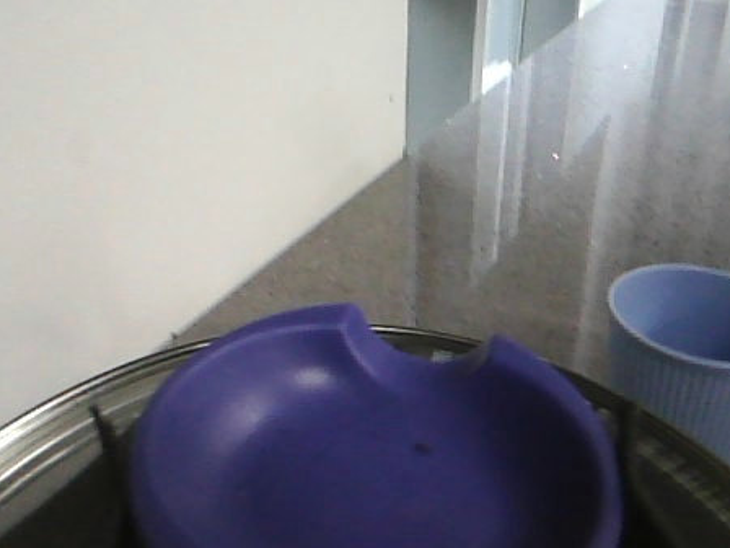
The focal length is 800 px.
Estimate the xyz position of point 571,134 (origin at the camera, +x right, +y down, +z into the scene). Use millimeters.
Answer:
(216, -146, 836)

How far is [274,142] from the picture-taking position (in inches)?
22.00

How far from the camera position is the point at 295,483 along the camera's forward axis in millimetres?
109

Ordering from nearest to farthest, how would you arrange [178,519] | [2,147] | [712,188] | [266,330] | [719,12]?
[178,519], [266,330], [2,147], [712,188], [719,12]

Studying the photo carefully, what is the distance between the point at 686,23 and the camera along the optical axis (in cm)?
128.9

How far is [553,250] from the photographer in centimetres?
62.5

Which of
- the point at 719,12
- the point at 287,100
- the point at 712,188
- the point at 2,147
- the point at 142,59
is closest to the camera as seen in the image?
the point at 2,147

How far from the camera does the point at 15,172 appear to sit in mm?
368

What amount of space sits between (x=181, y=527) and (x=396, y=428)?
34mm

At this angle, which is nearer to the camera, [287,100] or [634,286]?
[634,286]

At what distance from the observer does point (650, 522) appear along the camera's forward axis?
0.321 ft

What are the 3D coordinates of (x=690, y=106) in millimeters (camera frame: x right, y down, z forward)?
(375, -193, 918)

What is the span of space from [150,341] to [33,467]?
319mm

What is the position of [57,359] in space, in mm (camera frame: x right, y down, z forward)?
(-159, 44, 424)

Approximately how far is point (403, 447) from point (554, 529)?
0.02 metres

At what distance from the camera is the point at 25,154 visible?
0.37m

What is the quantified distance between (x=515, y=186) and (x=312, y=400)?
2.060 ft

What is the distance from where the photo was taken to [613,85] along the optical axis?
0.99m

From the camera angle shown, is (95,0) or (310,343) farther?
(95,0)

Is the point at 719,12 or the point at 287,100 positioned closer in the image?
the point at 287,100

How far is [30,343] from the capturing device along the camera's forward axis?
40.6 cm

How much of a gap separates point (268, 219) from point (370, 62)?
0.586ft

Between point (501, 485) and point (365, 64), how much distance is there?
0.58m
